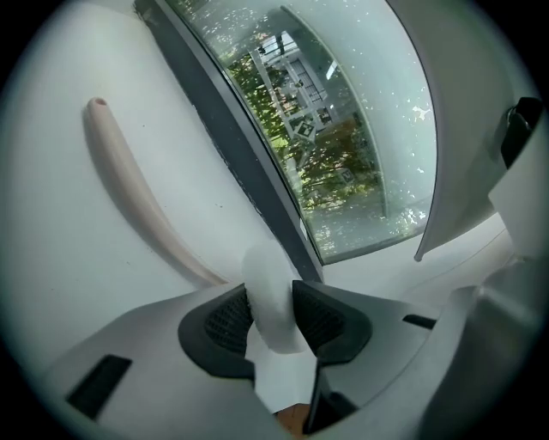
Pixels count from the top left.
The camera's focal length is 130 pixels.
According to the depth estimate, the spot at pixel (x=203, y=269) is 9.9 centimeters from the camera.
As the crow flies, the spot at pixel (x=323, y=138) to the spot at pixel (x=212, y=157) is 24.4 centimeters.
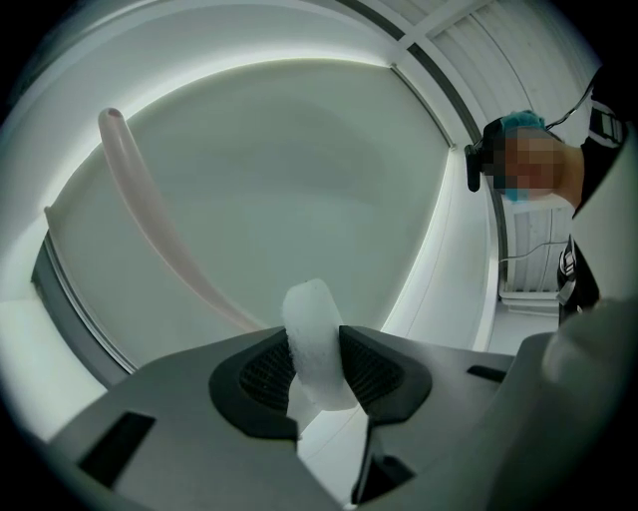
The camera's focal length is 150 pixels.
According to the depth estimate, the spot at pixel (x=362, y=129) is 35.4 centimeters from the camera.
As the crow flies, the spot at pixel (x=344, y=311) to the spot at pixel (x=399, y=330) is 17.9 centimeters.
